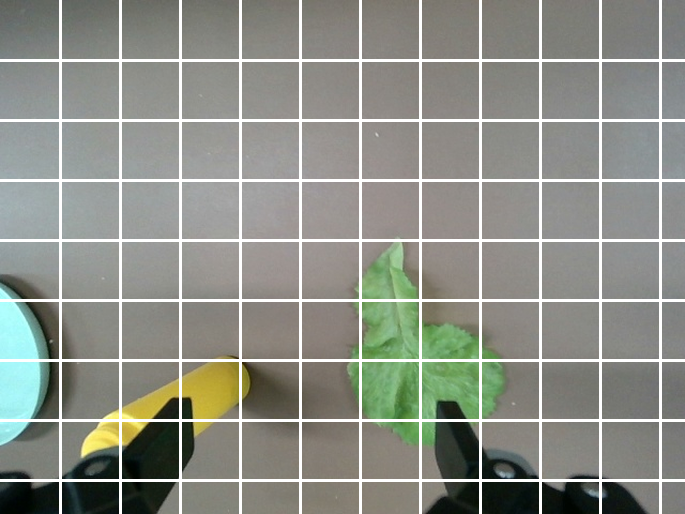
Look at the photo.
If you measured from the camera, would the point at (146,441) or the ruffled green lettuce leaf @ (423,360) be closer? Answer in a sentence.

Looking at the point at (146,441) and the ruffled green lettuce leaf @ (423,360), what sits nearer the lens is the point at (146,441).

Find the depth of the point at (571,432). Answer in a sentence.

Seen from the camera, the point at (571,432) lies at a depth of 0.325 m.

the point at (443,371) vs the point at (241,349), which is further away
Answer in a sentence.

Ranking the point at (443,371) and the point at (241,349) by depth, the farther comes out as the point at (241,349).

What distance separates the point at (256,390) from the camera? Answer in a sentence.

The picture puts the point at (256,390) at a depth of 0.395 m.

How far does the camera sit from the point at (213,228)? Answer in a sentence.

Relative to the camera, the point at (213,228) sits at a depth of 0.392 m.

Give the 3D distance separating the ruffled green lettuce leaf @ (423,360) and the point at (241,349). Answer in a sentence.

Going straight from the ruffled green lettuce leaf @ (423,360) to the point at (241,349) covers 0.172 m.

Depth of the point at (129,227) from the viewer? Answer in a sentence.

From the lens, the point at (129,227) is about 0.418 m away.

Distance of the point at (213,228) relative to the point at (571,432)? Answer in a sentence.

Between the point at (571,432) and the point at (213,228), the distance is 0.353 m.

